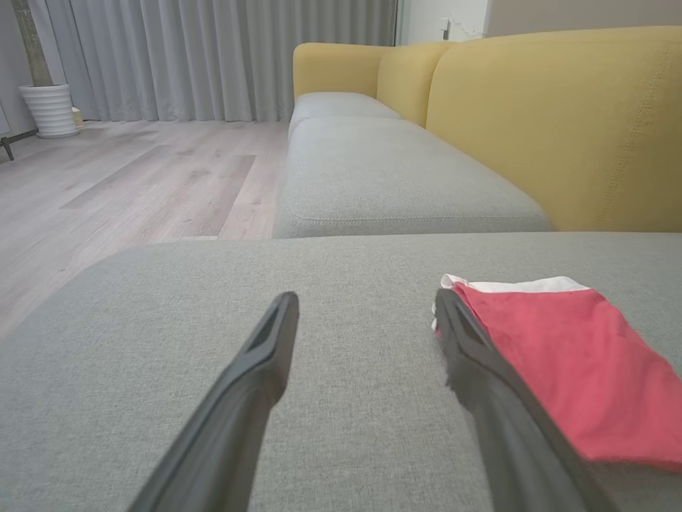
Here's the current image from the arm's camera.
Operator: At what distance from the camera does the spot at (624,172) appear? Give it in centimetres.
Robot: 59 cm
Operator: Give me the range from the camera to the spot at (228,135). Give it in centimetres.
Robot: 296 cm
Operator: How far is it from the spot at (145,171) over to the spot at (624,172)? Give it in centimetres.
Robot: 218 cm
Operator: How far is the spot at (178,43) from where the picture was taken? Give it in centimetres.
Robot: 327 cm
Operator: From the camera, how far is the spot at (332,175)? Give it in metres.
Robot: 0.77 m
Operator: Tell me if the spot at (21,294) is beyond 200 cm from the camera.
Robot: No
